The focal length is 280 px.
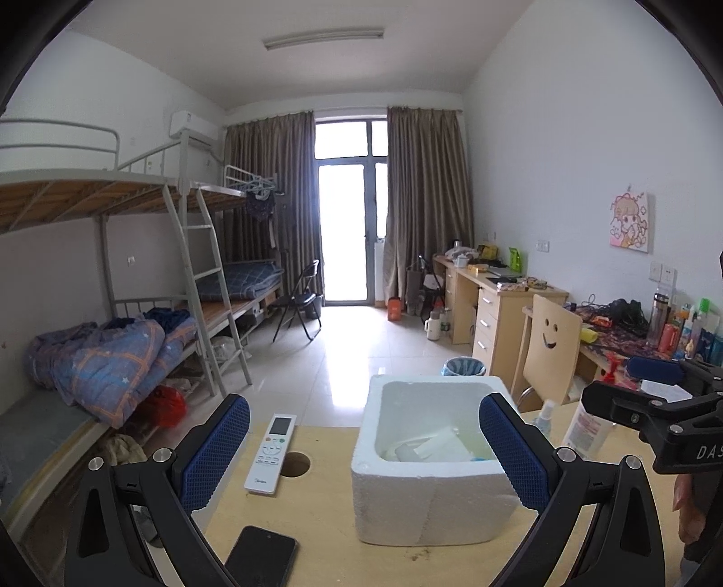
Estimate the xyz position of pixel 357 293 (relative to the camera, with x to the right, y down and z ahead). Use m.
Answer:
(-0.083, -0.290, 3.834)

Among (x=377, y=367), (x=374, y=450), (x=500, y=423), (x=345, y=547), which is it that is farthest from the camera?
(x=377, y=367)

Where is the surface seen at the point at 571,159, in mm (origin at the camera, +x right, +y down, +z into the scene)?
(1359, -1014, 1225)

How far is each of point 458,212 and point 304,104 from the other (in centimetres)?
257.7

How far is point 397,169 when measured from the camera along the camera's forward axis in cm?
316.8

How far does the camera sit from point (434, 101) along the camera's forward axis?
287.4cm

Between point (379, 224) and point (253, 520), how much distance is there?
142.04 inches

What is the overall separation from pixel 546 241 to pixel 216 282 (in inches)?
129.44

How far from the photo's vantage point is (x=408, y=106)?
9.581 ft

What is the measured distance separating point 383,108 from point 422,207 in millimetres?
1504

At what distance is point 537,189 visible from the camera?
1.74 m

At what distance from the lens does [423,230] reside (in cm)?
337.8

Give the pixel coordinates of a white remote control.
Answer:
(270, 447)

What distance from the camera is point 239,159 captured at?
312.9 cm

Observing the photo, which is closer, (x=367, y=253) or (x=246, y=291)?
(x=246, y=291)

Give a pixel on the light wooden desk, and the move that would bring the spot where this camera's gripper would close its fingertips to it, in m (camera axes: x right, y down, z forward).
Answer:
[316,533], offset (-0.060, 0.249, 0.144)

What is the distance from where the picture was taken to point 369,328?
305.0 cm

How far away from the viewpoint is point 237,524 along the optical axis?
269 millimetres

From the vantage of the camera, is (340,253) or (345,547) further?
(340,253)
